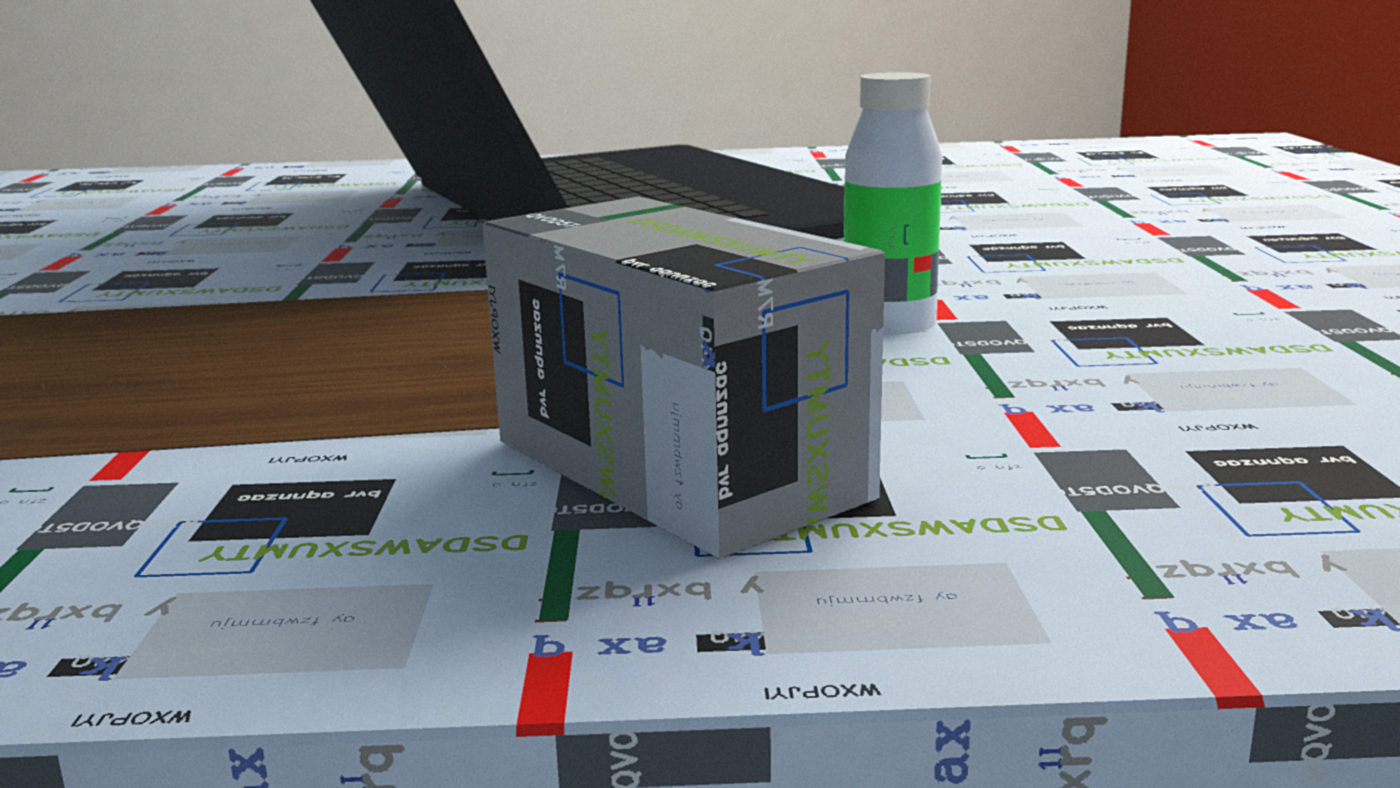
pixel column 18, row 584 further than 19 cm from cam
Yes.
Say how far the bottle at column 897, row 194 is from pixel column 1050, row 64. [cm]
roughly 318.6 cm
How distant is the box at column 690, row 364 from the laptop at column 496, row 152? [cm]
Close to 38.4 cm.
Figure out whether the bottle at column 897, row 194 or the laptop at column 496, row 152 is nearer the camera.
the bottle
How long would a straight line from pixel column 846, row 133 to pixel column 737, row 136 be? [cm]
About 30.6 cm apart.
How far is pixel column 613, row 394 away from pixel column 18, row 584? [cm]
approx 17.7 cm
How far does pixel column 791, row 490 lie from the point of view of this shot? [cm]
About 37.8 cm from the camera.
which is deeper pixel column 737, row 136 or the box at column 690, row 364
I'd go with pixel column 737, row 136.
